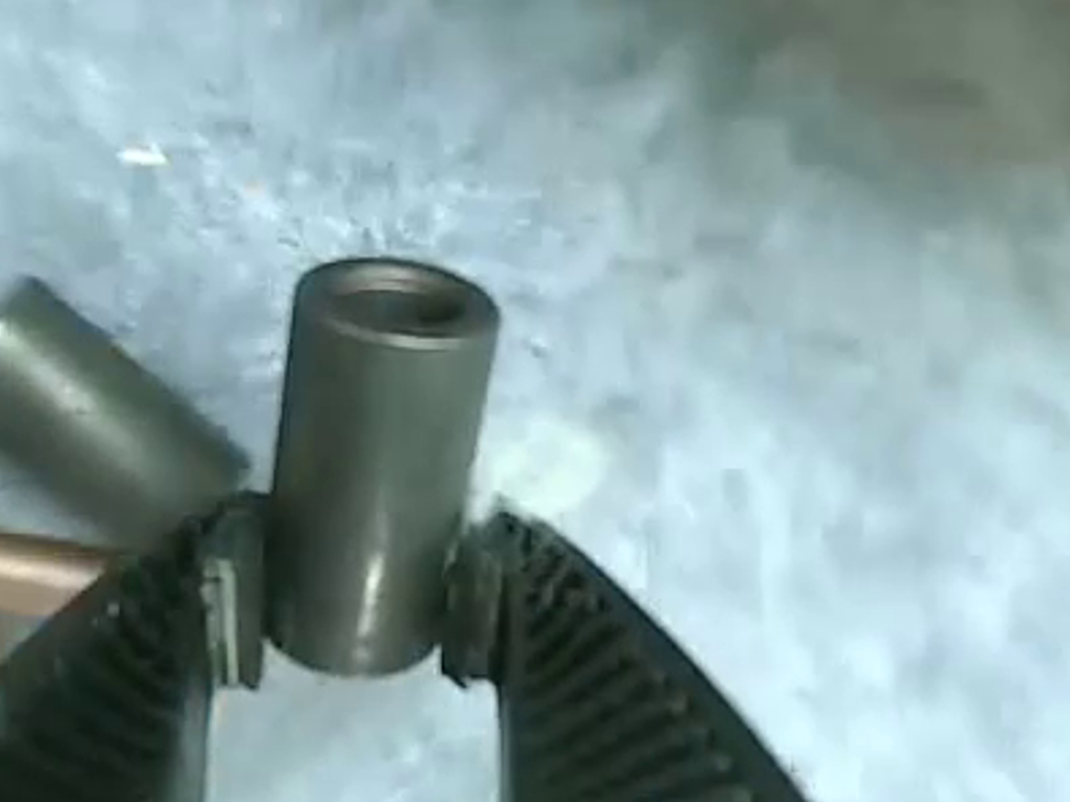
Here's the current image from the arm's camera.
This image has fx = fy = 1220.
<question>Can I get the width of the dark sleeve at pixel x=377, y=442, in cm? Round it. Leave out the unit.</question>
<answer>2</answer>
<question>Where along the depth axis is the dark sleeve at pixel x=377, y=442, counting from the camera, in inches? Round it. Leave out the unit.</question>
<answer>4</answer>
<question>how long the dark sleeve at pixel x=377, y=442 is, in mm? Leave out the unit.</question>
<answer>39</answer>
